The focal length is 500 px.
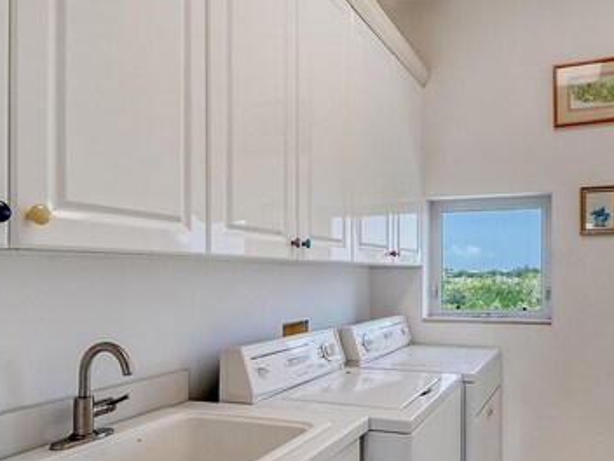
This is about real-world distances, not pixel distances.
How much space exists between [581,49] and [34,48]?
2.36 meters

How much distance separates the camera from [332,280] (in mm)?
2449

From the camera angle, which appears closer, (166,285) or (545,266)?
(166,285)

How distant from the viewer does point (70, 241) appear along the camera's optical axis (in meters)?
0.95

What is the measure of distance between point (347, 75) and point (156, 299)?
1.03 meters

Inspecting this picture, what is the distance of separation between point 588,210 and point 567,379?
836 mm

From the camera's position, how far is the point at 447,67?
2.67 m

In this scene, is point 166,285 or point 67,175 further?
point 166,285

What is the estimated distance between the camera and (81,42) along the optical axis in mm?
984

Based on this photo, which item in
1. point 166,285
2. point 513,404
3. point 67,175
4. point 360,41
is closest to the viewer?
point 67,175

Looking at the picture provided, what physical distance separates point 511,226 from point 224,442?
1.86 metres

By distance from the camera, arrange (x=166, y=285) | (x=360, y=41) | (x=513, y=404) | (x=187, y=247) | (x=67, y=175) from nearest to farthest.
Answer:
(x=67, y=175)
(x=187, y=247)
(x=166, y=285)
(x=360, y=41)
(x=513, y=404)

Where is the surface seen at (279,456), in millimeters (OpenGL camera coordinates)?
(-53, -485, -1076)

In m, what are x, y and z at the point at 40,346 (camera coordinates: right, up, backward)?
(-0.60, -0.27, -1.29)

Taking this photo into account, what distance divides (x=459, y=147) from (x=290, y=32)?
1.35 meters

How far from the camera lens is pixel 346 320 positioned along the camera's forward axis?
255cm

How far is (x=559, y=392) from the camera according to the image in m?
2.26

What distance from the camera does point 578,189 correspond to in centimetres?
228

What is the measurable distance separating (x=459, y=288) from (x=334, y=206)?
124cm

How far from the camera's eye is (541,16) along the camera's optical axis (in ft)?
8.00

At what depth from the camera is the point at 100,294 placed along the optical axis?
1.43 meters

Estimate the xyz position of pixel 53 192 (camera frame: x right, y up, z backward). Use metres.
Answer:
(-0.41, 0.06, -0.93)

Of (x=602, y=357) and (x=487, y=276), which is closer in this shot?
(x=602, y=357)
